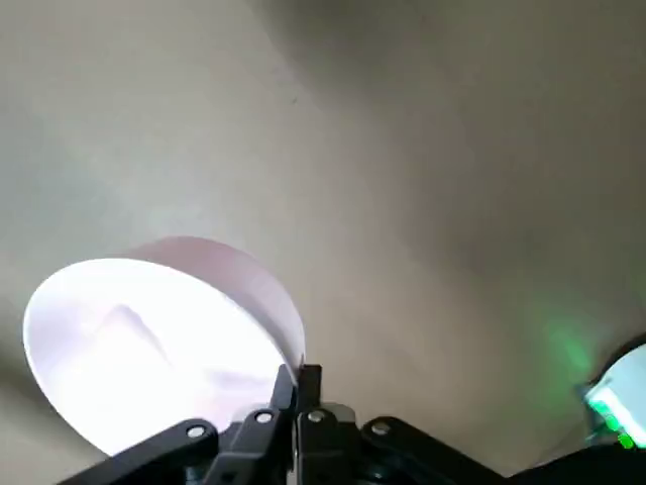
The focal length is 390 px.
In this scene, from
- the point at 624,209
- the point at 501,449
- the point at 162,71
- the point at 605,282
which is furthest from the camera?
the point at 501,449

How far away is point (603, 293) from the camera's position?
46.5 centimetres

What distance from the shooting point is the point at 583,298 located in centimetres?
46.8

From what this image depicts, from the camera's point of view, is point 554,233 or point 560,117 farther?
point 554,233

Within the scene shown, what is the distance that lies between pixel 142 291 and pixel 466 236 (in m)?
0.324

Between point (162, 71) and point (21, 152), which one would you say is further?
point (21, 152)

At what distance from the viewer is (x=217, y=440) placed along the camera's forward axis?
10.5cm

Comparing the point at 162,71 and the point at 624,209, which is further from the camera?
the point at 624,209

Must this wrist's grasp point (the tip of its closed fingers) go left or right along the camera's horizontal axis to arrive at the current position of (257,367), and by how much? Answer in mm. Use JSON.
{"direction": "left", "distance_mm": 25}

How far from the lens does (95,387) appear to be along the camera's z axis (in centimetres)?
17.5

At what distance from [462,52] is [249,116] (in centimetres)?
17.9

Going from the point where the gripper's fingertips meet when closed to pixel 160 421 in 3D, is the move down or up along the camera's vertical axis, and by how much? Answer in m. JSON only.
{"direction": "down", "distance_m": 0.031}

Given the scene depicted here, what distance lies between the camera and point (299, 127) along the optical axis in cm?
33.4

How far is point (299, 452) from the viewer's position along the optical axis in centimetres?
8.9

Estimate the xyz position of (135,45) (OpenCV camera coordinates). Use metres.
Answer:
(-0.142, -0.149, 0.292)

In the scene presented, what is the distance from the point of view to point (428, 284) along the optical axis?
44.0 cm

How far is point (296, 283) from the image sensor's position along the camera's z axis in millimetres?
428

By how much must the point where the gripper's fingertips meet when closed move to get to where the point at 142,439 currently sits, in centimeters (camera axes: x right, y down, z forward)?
(-7.4, 3.4, 2.1)

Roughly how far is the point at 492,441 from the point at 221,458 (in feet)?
2.249

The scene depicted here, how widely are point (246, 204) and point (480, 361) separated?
374 millimetres

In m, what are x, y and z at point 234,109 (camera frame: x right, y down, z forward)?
(-0.074, -0.111, 0.322)

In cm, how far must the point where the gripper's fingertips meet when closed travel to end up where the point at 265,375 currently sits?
4.8

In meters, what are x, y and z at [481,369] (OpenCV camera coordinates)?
(0.215, 0.170, 0.530)

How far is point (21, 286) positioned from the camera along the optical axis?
41.1 cm

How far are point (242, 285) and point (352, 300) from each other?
0.317 metres

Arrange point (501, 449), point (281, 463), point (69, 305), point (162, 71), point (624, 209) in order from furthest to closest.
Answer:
1. point (501, 449)
2. point (624, 209)
3. point (162, 71)
4. point (69, 305)
5. point (281, 463)

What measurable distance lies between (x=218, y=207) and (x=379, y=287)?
0.194 metres
